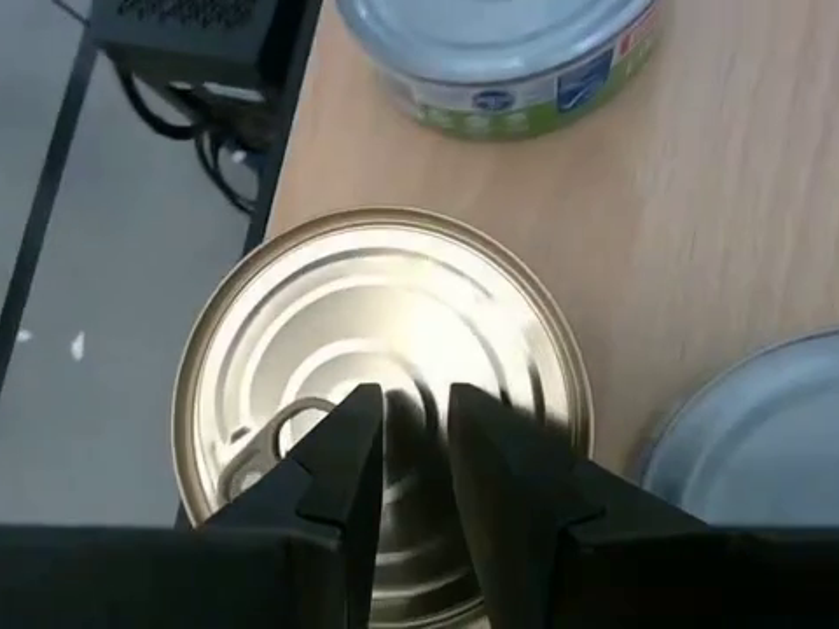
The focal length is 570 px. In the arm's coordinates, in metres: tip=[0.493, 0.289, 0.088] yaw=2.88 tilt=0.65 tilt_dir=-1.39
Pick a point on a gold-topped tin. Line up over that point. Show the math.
Gold-topped tin: at (383, 359)
Spot straight below the gripper: (414, 418)
Offset right in the image ≈ -0.006 m
Offset up in the image ≈ 0.012 m
Image right, in the arm's axes = (cos(yaw), sin(yaw)) = (cos(2.88), sin(2.88)) = (-0.966, 0.259)
Image up, in the arm's axes = (-sin(yaw), cos(yaw)) = (-0.259, -0.966)
Move = offset right × image right + offset up × image up = -0.006 × (-0.966, 0.259) + 0.012 × (-0.259, -0.966) = (0.003, -0.013) m
Target = tip + move = (0.493, 0.289) + (0.003, -0.013) = (0.496, 0.276) m
Length of the move = √(0.003² + (-0.013)²) = 0.013 m
Lined up already (within 0.02 m)? 0.013 < 0.02, so yes
